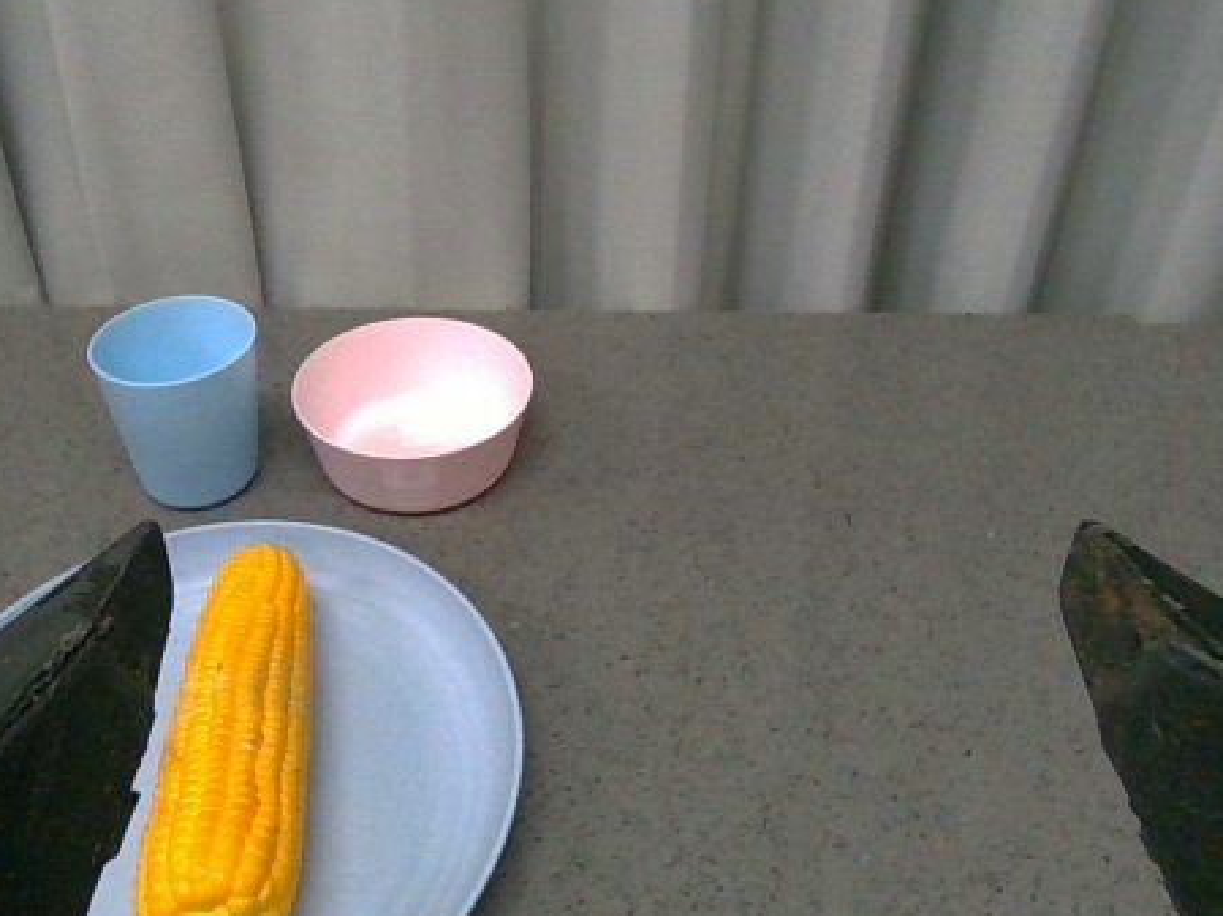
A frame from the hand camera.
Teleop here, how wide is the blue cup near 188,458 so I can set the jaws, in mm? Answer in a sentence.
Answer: The true width of the blue cup near 188,458 is 65 mm.
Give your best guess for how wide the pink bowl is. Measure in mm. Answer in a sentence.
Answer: Width-wise, the pink bowl comes in at 113 mm.
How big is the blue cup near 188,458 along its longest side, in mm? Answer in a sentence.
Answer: The overall length of the blue cup near 188,458 works out to 103 mm.
